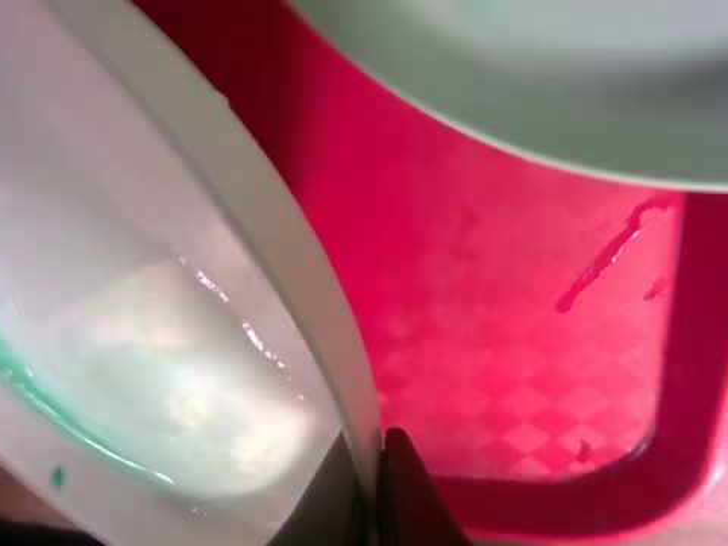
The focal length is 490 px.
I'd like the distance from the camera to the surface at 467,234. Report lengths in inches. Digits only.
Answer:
5.1
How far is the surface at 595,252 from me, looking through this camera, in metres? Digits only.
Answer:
0.123
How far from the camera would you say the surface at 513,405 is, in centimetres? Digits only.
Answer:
15.9
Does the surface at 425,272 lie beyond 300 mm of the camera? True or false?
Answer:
false
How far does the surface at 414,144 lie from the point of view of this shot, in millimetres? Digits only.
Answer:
121
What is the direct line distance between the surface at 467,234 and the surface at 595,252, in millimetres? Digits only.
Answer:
32
